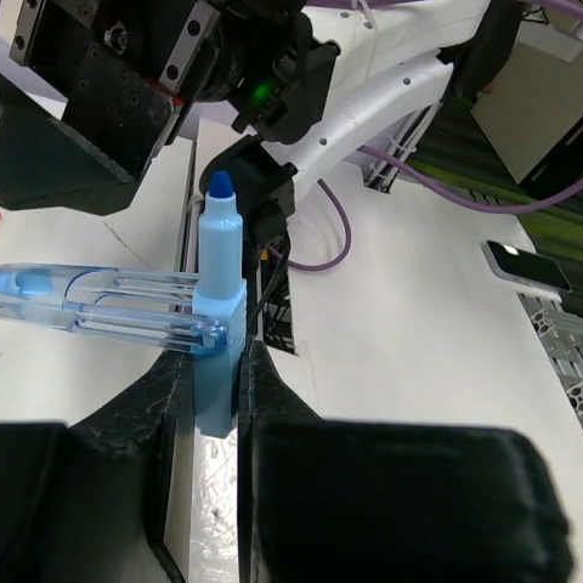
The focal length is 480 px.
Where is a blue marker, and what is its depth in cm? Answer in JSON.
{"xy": [221, 288], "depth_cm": 12.0}
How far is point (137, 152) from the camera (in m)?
0.217
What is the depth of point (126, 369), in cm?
42.5
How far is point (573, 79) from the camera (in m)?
2.928
